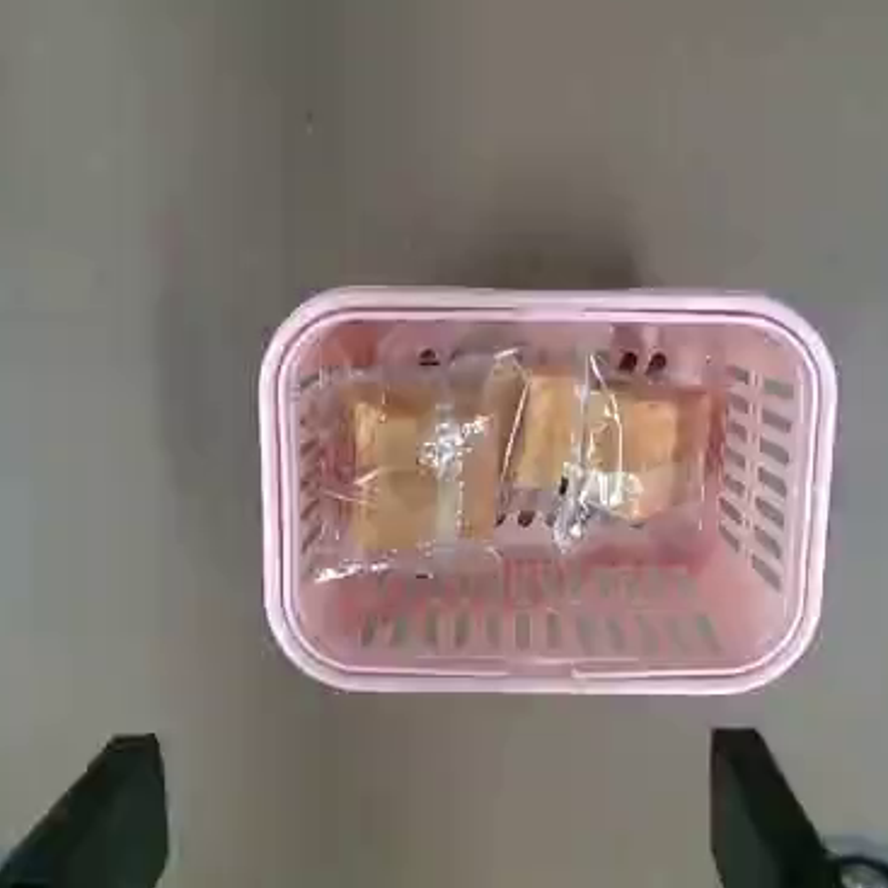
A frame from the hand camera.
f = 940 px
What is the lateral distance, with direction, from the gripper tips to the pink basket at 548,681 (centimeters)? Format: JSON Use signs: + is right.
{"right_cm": 3.3}

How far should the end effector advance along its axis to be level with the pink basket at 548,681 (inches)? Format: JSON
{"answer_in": 11.4}

